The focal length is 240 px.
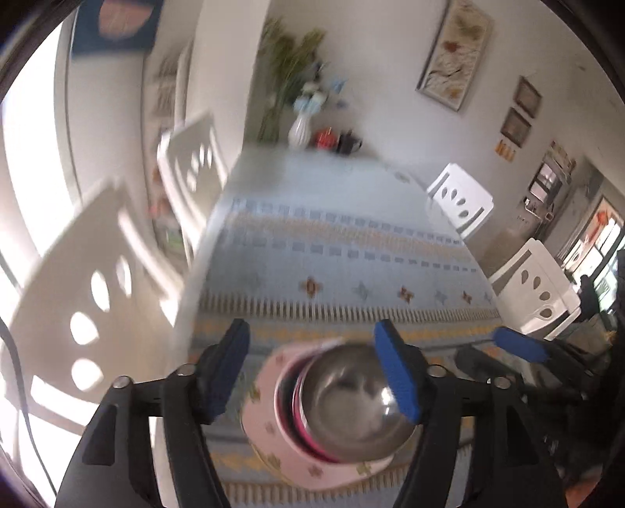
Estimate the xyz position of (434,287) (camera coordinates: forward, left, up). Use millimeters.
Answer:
(499, -287, -61)

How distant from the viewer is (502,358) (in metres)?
0.381

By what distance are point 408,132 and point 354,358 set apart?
1.127 meters

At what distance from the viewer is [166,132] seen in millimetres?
849

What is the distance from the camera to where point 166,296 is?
41.9 cm

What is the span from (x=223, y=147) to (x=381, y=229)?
663mm

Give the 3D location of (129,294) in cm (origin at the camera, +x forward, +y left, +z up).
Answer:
(31.2, 29.7, -5.5)

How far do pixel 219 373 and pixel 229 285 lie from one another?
324 mm

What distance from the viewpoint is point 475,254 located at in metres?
1.636

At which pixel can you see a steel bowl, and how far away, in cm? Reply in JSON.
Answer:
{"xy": [344, 410], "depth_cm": 19.7}

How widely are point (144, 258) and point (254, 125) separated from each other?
28.99 inches

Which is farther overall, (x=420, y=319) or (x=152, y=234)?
(x=152, y=234)

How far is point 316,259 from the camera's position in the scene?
0.475 m

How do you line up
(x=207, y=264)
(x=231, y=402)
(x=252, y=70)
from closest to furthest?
(x=231, y=402)
(x=207, y=264)
(x=252, y=70)

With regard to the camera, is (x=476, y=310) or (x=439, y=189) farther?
(x=439, y=189)

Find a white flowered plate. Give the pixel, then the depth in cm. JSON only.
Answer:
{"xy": [270, 426], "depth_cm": 22.0}

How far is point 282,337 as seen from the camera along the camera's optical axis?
34.1 cm

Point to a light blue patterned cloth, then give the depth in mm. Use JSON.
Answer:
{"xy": [352, 250], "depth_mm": 521}

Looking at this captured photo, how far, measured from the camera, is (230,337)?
9.4 cm

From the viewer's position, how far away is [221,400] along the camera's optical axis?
2.83 inches
